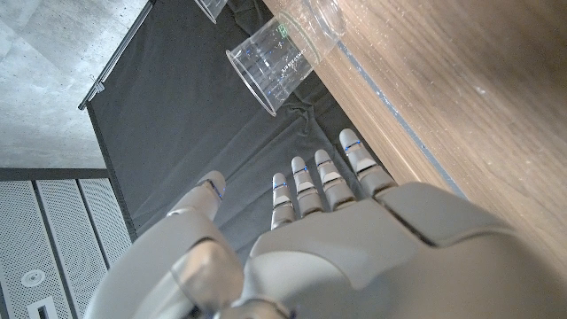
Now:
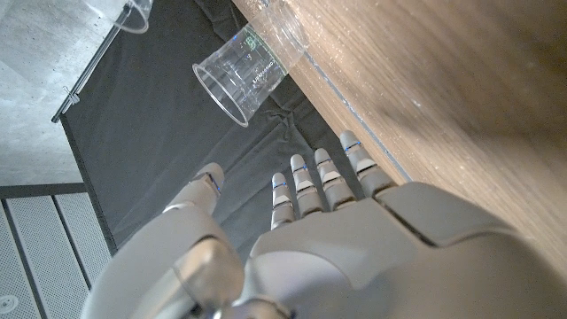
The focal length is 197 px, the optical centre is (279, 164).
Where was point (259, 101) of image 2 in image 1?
[288, 90]
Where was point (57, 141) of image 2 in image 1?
[82, 127]
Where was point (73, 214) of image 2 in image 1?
[95, 198]
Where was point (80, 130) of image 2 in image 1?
[104, 118]
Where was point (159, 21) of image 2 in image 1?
[182, 12]
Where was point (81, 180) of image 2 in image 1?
[104, 166]
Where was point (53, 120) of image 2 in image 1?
[80, 108]
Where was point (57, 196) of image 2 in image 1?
[80, 180]
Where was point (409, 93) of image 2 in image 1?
[472, 79]
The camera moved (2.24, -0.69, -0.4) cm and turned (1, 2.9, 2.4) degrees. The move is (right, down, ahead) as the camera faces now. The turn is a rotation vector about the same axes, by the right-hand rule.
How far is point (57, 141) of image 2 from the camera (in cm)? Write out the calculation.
Match in image 1: (82, 127)
Lens distortion: small
Without the rotation = (82, 127) rotated by (-1, -2.9, -2.4) degrees = (60, 138)
Parallax in x = 60 - 57 = 3 px, too small to triangulate
Estimated depth ≈ 110.8 cm
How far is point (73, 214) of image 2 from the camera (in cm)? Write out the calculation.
Match in image 1: (95, 198)
Lens distortion: small
Without the rotation = (95, 198) rotated by (-1, -2.9, -2.4) degrees = (76, 212)
Parallax in x = 76 - 73 = 3 px, too small to triangulate
Estimated depth ≈ 128.1 cm
